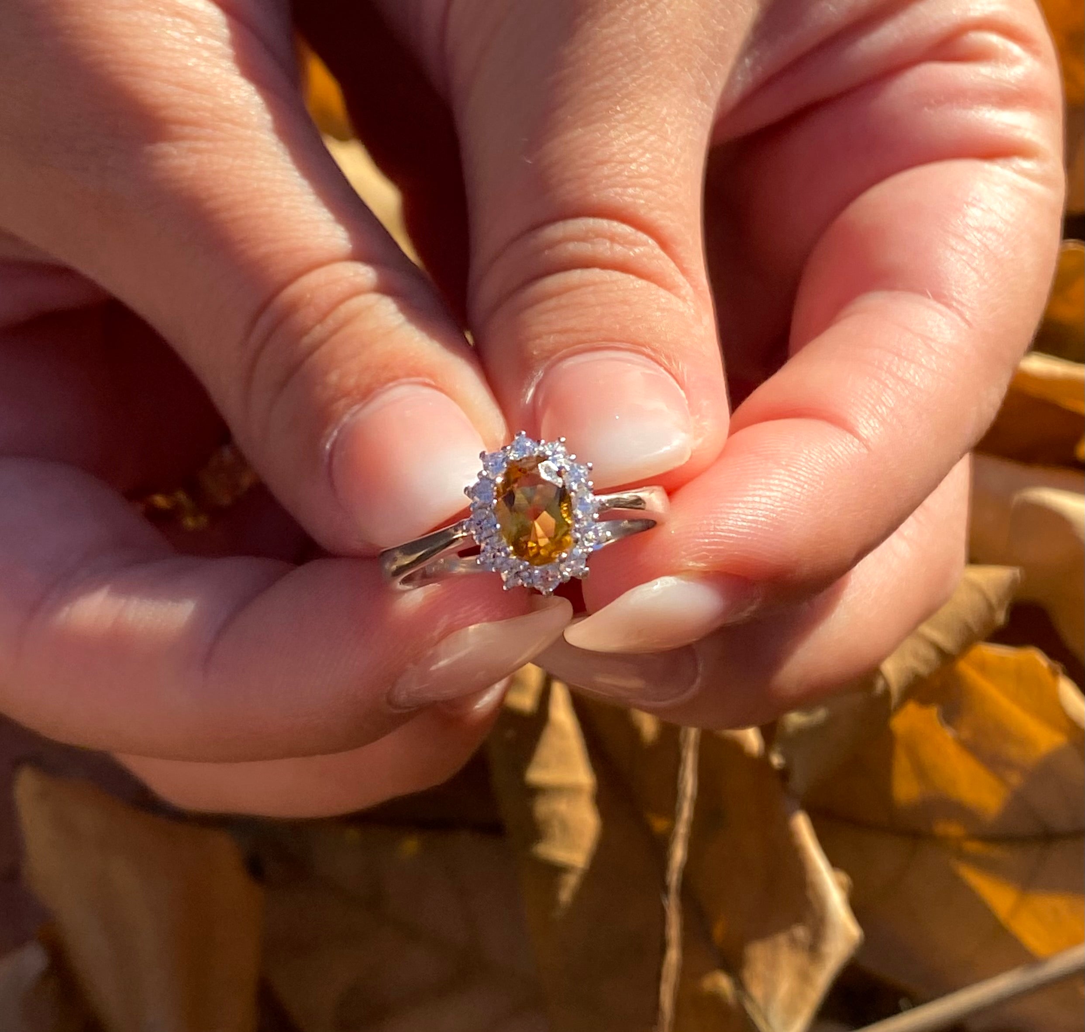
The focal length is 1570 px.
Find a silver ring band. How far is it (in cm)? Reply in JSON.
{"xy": [460, 538], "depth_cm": 10.9}
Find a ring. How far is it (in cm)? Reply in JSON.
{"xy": [527, 521], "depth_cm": 10.9}
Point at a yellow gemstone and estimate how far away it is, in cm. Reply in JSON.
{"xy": [534, 511], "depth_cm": 10.8}
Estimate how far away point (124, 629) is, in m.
0.123
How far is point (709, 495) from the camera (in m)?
0.110
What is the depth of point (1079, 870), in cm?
15.3
